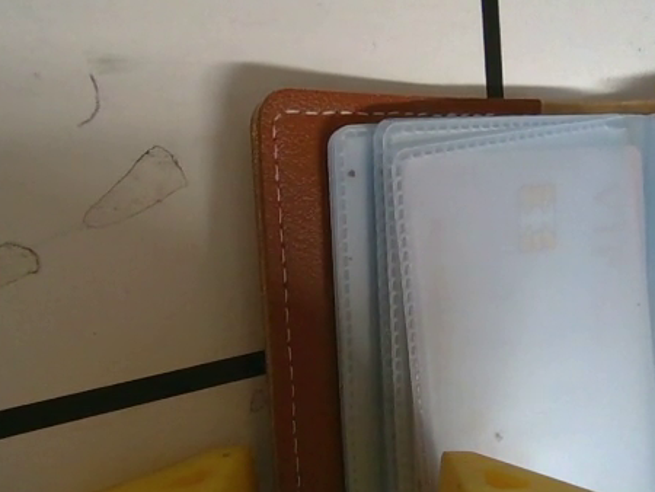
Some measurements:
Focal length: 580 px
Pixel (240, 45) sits 87 millimetres from the camera.
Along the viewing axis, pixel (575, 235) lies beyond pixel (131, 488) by 26 millimetres.
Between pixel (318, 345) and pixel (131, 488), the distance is 32 millimetres.
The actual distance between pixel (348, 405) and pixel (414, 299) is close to 19 millimetres.
